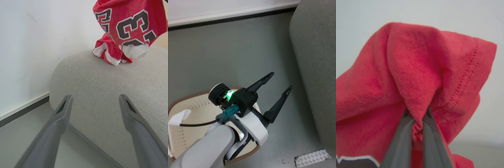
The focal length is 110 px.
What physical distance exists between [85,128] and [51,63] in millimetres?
356

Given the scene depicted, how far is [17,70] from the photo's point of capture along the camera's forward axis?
18.38 inches

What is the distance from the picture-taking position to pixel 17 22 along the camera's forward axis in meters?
0.384

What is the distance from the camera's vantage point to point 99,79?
366mm

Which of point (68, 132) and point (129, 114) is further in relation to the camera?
point (68, 132)

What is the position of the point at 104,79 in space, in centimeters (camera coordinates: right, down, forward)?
(6.7, -1.3, 36.3)

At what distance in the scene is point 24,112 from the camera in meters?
0.592

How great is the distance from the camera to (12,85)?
1.565 ft

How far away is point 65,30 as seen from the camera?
1.810ft

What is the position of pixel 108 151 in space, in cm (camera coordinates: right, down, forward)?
(8.6, 24.1, 38.9)

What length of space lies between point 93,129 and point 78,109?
0.088 meters

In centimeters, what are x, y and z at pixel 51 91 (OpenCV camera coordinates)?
(-13.1, 3.0, 47.9)

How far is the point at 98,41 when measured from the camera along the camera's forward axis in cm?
40.9

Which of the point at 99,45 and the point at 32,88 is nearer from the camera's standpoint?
the point at 99,45

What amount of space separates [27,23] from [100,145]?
50.2 cm

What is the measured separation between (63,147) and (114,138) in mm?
256

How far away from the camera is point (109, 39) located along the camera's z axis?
38.8 cm

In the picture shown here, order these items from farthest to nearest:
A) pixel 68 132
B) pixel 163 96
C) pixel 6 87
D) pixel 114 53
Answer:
pixel 68 132 > pixel 6 87 > pixel 114 53 > pixel 163 96

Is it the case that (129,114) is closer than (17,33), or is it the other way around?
(129,114)

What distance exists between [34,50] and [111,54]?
0.309m

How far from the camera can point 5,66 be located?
1.379 ft

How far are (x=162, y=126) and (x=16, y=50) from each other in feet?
1.715

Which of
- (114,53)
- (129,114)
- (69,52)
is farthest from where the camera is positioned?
(69,52)
